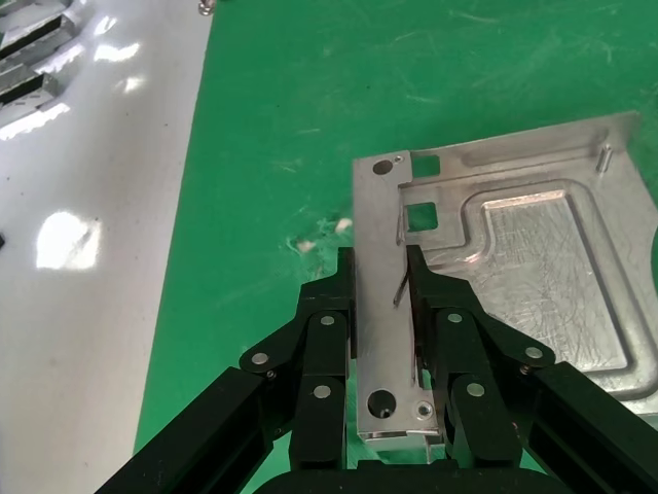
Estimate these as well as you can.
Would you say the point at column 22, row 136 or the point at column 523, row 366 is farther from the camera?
point at column 22, row 136
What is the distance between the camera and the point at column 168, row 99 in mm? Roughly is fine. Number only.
448
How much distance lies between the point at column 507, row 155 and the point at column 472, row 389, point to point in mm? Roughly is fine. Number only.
119
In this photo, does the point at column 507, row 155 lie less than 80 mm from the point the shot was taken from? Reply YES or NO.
NO
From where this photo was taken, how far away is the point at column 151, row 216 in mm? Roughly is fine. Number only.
404
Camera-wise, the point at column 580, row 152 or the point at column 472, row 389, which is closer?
point at column 472, row 389
